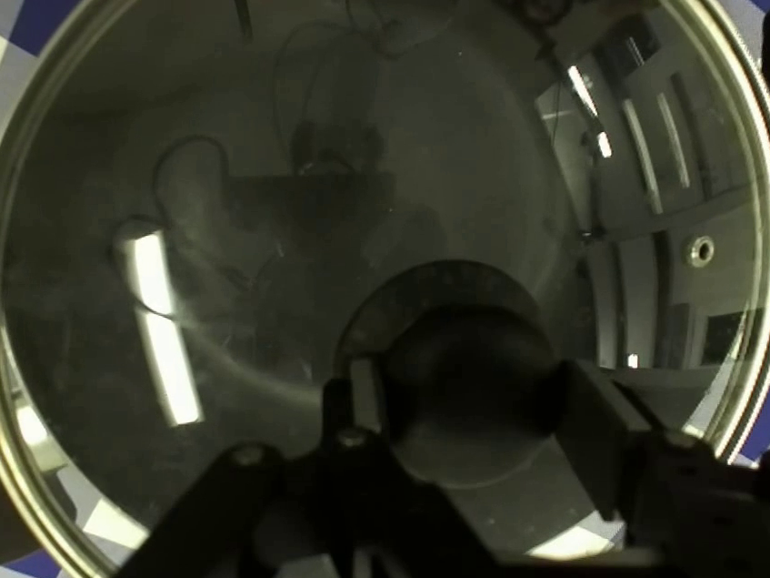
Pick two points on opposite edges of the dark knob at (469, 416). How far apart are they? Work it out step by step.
Actual size ≈ 4.5 cm
Edges: (469, 304), (469, 487)
Apparent size = 487 - 304 = 183 px
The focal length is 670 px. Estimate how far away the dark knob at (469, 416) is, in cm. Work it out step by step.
Depth = focal length × actual size / apparent size = 670 × 4.5 / 183 = 16.5 cm
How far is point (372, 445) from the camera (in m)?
0.12
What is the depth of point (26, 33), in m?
0.29
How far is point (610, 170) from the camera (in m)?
0.20
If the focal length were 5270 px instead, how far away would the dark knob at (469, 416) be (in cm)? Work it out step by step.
Depth = focal length × actual size / apparent size = 5270 × 4.5 / 183 = 129.6 cm
